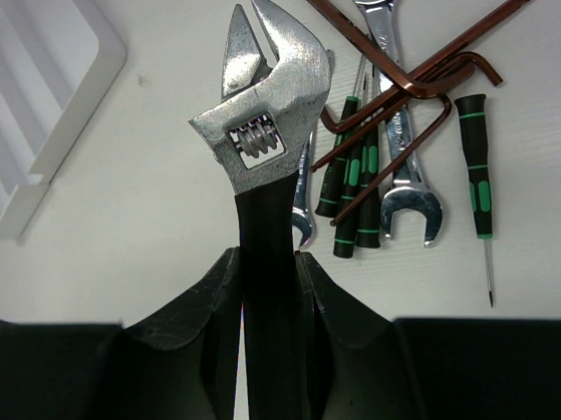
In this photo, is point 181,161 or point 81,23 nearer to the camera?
point 181,161

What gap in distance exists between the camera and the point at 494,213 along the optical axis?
0.272 metres

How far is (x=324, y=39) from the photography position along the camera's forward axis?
32.0 cm

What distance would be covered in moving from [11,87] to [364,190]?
527 mm

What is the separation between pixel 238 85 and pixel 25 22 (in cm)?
55.2

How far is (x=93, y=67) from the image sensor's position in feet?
1.358

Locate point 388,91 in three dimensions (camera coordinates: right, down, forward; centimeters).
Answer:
(7.8, -8.5, 28.6)

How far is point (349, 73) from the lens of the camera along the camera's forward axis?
312mm

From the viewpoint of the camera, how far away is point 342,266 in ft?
1.080

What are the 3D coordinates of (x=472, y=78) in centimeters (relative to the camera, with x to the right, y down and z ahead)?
(13.1, -9.0, 27.1)

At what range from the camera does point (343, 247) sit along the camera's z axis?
312mm

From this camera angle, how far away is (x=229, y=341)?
106 mm

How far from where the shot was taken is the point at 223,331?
0.095 metres

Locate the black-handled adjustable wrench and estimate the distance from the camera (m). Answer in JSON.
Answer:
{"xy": [263, 105], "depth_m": 0.132}

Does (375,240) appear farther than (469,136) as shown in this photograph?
Yes

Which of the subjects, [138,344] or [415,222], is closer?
[138,344]

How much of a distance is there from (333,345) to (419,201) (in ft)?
0.812

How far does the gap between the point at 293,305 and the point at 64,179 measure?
47.2 cm
